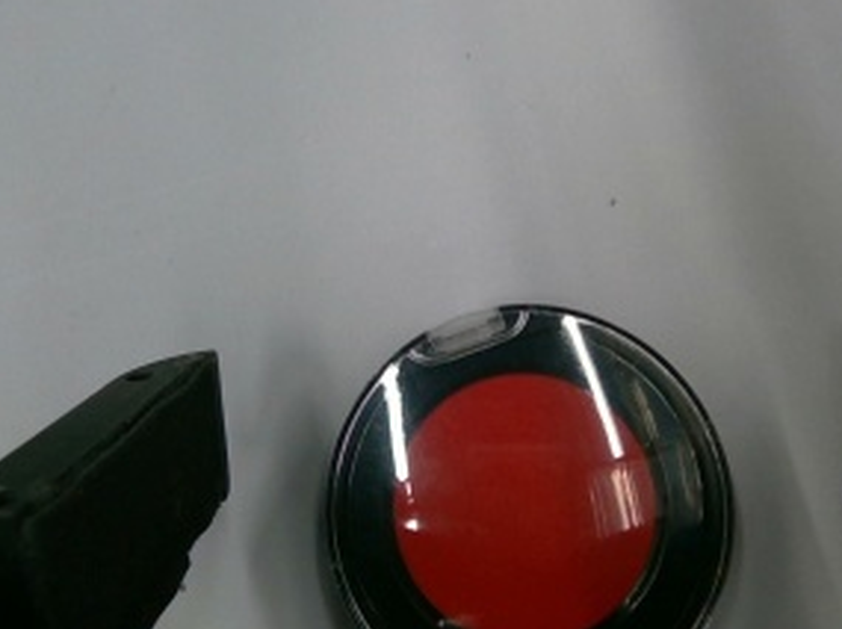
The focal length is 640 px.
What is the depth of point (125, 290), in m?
0.115
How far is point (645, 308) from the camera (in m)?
0.115
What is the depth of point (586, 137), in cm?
12.3
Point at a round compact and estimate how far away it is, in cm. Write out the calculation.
Location: (530, 494)
Endpoints: (329, 493), (731, 493)
Size in pixels = 731 - 329 = 402 px
Actual size: about 6.3 cm
Depth = focal length * actual size / size in pixels = 640 * 6.3 / 402 = 10.0 cm
